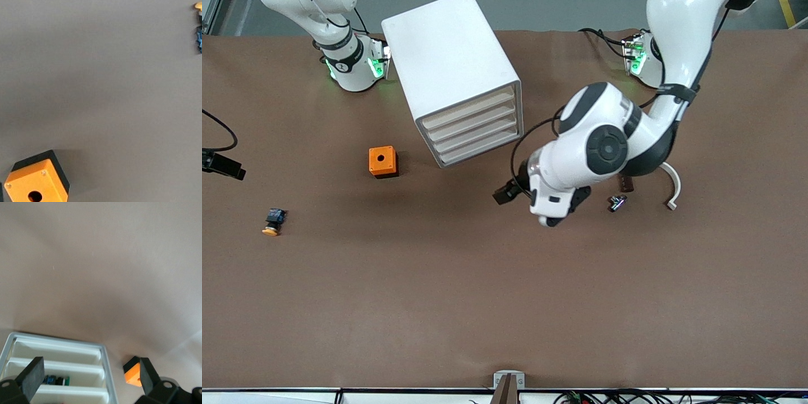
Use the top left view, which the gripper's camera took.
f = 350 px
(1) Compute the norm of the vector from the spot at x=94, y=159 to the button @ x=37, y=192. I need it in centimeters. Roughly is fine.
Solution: ~11 cm
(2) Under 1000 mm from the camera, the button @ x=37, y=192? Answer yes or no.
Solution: yes
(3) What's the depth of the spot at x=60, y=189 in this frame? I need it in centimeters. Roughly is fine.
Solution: ~57 cm
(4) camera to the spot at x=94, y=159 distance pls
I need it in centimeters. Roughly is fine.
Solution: ~61 cm
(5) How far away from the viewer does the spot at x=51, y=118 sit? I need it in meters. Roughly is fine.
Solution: ~0.59 m
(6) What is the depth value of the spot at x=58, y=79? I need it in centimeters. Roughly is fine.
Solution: ~56 cm
